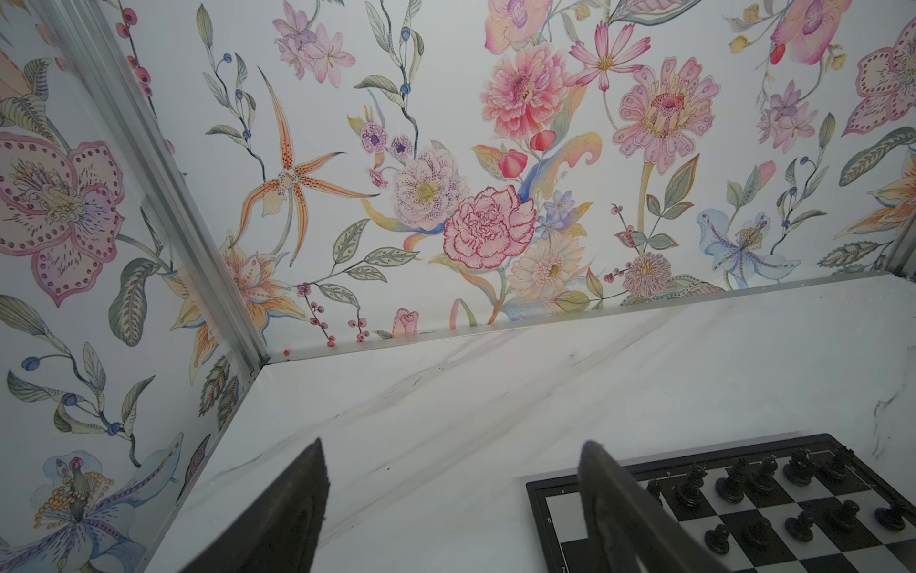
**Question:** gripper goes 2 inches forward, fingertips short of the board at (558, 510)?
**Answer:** Yes

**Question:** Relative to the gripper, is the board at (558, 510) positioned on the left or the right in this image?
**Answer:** Right

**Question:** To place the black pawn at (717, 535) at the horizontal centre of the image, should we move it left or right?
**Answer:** Left

